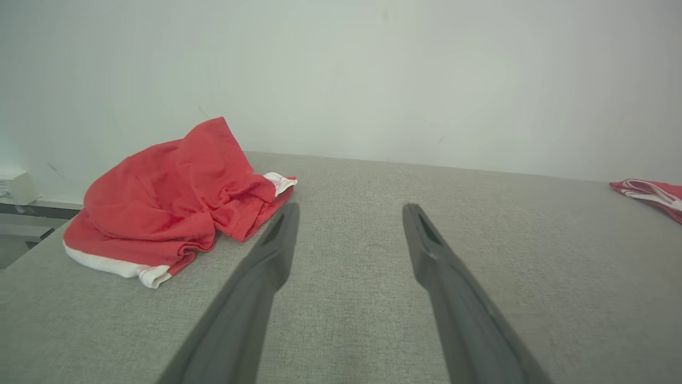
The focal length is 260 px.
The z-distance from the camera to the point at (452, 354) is 0.064 metres.
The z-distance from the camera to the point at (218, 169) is 0.325 metres.
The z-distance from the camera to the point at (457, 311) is 0.063 metres.
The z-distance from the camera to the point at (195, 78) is 0.566 metres.
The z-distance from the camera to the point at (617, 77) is 0.554 metres.
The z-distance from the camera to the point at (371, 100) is 0.588 metres.
